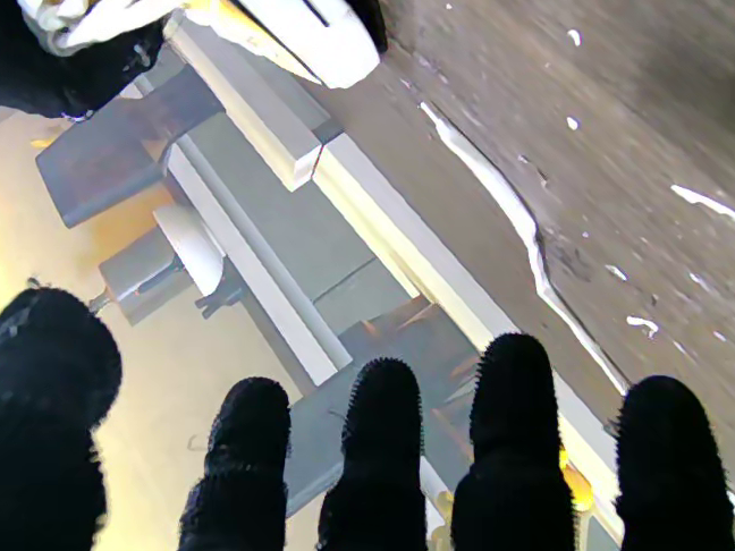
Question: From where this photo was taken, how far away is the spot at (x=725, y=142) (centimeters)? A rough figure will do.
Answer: 14 centimeters.

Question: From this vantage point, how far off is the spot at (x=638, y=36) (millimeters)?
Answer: 144 millimeters.

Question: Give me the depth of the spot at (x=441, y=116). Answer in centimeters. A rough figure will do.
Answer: 33 centimeters.

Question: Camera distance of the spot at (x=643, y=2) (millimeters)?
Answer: 134 millimeters.

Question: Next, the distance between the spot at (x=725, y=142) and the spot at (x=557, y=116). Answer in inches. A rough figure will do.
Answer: 3 inches.

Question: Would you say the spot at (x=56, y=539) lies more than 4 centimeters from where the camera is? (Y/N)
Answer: Y.

